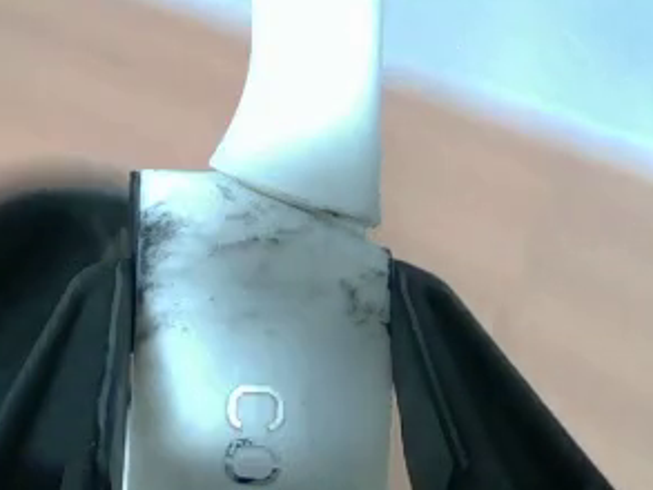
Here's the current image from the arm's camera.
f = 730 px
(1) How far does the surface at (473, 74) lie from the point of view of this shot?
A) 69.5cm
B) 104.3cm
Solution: A)
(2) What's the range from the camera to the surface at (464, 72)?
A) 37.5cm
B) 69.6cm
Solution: B)
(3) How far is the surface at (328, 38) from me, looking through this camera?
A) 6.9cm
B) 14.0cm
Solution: B)
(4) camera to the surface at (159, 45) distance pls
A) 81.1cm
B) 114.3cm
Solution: A)
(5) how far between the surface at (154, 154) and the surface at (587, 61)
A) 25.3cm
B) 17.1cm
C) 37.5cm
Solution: C)
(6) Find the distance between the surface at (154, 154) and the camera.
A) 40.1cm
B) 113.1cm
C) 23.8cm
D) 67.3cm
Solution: D)
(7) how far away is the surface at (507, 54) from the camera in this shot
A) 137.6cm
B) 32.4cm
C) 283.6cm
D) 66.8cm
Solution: D)
